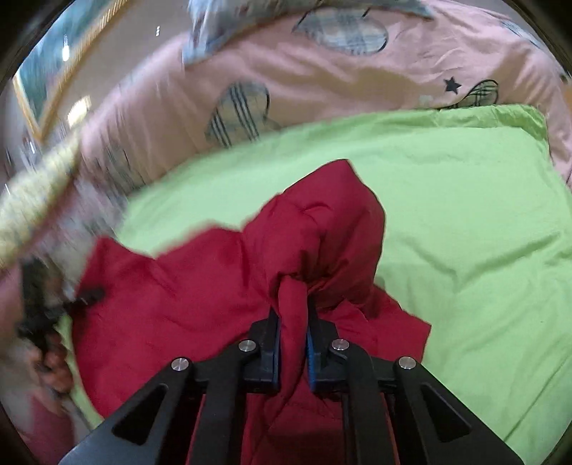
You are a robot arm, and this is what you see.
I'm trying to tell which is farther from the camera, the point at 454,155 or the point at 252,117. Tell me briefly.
That's the point at 252,117.
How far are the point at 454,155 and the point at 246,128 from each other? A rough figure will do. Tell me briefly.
Best guess: 449 mm.
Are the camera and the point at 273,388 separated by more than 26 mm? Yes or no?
yes
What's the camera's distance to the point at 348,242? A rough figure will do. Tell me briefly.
112 mm or so.
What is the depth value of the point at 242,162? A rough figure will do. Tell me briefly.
482 mm from the camera.
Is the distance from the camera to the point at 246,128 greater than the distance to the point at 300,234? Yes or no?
yes
